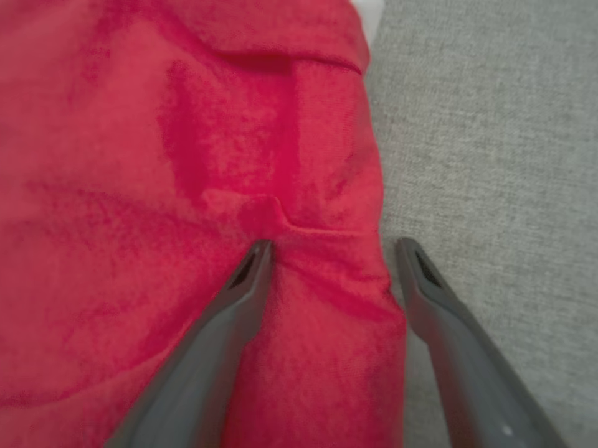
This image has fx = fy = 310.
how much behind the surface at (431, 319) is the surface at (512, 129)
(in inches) 0.9
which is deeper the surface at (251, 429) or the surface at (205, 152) surface at (205, 152)
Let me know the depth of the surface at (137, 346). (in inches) 3.9
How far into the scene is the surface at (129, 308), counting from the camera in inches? 4.0
